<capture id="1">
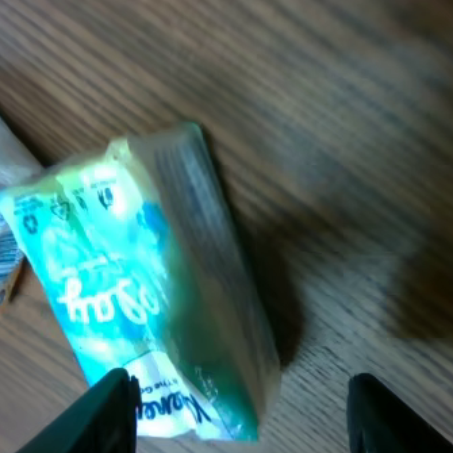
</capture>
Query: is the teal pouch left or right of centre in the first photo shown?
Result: Left.
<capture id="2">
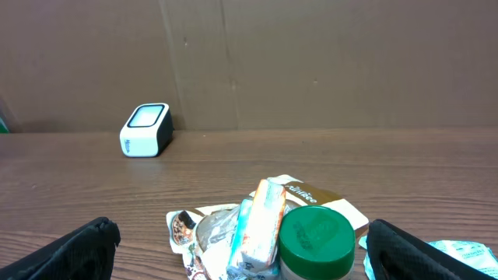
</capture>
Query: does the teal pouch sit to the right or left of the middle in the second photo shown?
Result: Right.
